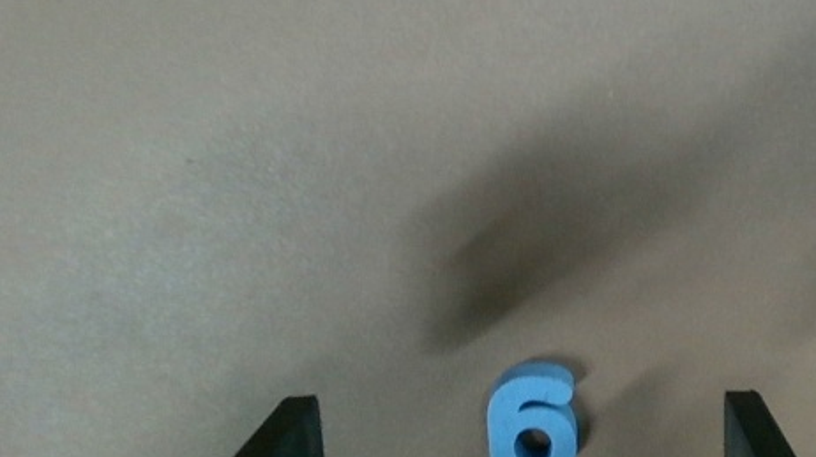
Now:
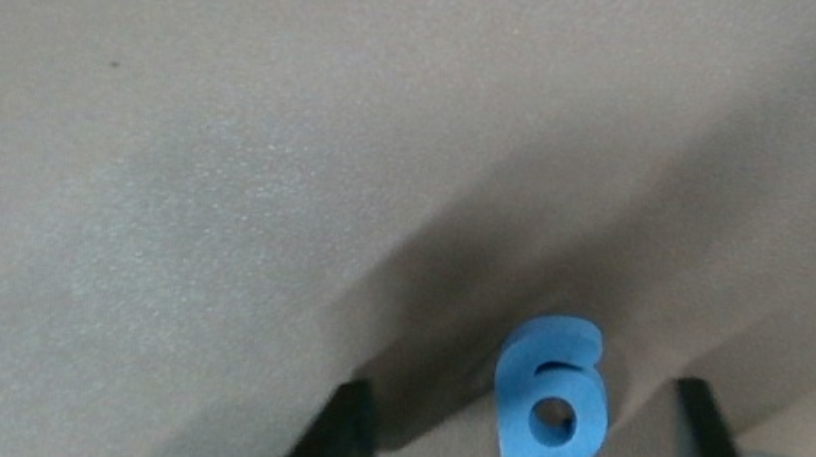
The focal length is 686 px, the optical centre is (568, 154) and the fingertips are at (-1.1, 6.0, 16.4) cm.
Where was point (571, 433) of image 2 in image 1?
[547, 456]
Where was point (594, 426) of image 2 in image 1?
[566, 449]
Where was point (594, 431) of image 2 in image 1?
[566, 453]
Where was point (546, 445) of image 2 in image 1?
out of view
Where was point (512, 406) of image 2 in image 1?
[501, 435]
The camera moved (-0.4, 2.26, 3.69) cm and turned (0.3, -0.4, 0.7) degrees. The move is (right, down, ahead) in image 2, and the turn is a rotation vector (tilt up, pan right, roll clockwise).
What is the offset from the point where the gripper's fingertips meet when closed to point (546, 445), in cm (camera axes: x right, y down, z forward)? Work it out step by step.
In image 1: out of view, so can't triangulate
Estimated depth: about 14.5 cm
Right of the camera = (x - centre x) * depth / focal length = (546 - 568) * 14.5 / 686 = -0.5 cm
Down from the camera = (y - centre y) * depth / focal length = (445 - 154) * 14.5 / 686 = 6.2 cm
From the fingertips = (right, down, depth) - fingertips = (-0.5, 6.2, 14.5) - (-1.1, 6.0, 16.4) = (0.6, 0.2, -1.9) cm
Would the fingertips close on that exact spot? yes
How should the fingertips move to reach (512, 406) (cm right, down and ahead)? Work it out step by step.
In image 1: (501, 435)
Lens distortion: small
Corrected for the turn = (501, 435) rotated by (-0.3, 0.4, -0.7) degrees = (509, 440)
Parallax in y = 440 - 406 = 34 px
Pixels from centre = 440 - 154 = 286 px
Depth = (focal length * move down - pixels from centre * move ahead) / parallax = (686 * 2.26 - 286 * 3.69) / 34 = (1550.36 - 1055.34) / 34 = 495.02 / 34 = 14.6 cm
Right of the camera = (x - centre x) * depth / focal length = (512 - 568) * 14.6 / 686 = -1.2 cm
Down from the camera = (y - centre y) * depth / focal length = (406 - 154) * 14.6 / 686 = 5.4 cm
From the fingertips = (right, down, depth) - fingertips = (-1.2, 5.4, 14.6) - (-1.1, 6.0, 16.4) = (-0.1, -0.6, -1.8) cm
Would the fingertips close on that exact spot? yes
